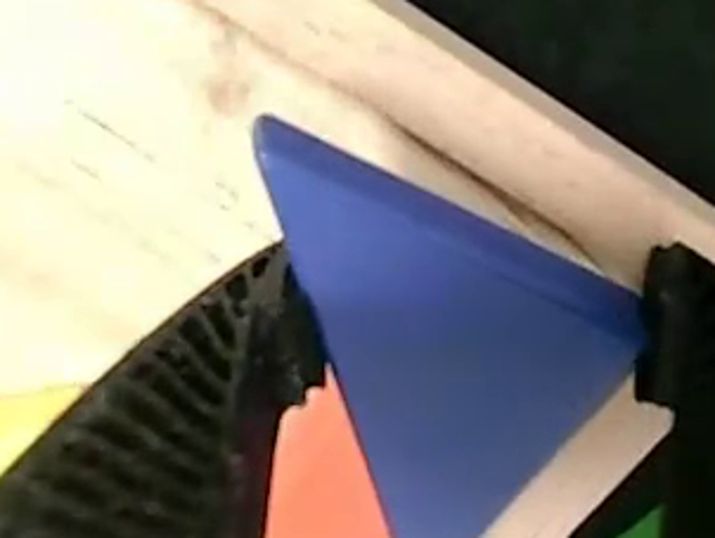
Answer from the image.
1. Is pixel [496, 55] more than 29 centimeters from where the picture was taken?
(A) No (B) Yes
(A)
2. Give me the range from the camera to the blue triangle @ [429, 295].
(A) 18.0 centimeters (B) 27.8 centimeters (C) 11.6 centimeters (D) 7.5 centimeters
(C)
3. So how far away from us is pixel [524, 332] in this picture?
(A) 11.8 centimeters (B) 6.1 centimeters
(A)
4. Please tell me the depth of pixel [593, 205] as seen from the camera.
(A) 12.3 centimeters (B) 19.5 centimeters (C) 7.8 centimeters
(A)
